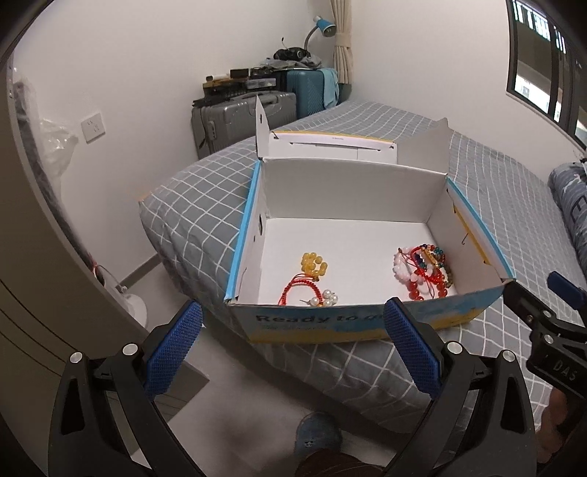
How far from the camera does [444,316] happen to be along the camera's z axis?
21.1 centimetres

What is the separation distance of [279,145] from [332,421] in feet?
2.633

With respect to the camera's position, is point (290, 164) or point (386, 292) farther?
point (290, 164)

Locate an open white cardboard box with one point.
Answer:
[264, 205]

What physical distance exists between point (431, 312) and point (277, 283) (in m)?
0.206

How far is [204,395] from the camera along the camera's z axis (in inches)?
24.53

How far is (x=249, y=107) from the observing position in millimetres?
764

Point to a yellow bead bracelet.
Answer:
(314,264)

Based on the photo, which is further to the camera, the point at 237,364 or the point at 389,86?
the point at 389,86

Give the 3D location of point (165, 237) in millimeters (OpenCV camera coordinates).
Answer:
(-272, -7, 432)

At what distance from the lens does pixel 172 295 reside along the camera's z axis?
2.965 feet

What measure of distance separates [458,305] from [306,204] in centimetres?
28.2

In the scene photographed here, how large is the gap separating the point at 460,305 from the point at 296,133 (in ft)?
1.671

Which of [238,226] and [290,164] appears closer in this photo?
[290,164]

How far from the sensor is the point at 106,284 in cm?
64.5

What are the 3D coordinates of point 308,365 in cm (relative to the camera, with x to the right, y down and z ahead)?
(2.2, 16.8, 27.3)

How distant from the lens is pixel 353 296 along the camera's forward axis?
0.299m

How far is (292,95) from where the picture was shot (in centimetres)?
90.7

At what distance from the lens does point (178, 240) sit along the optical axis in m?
0.408
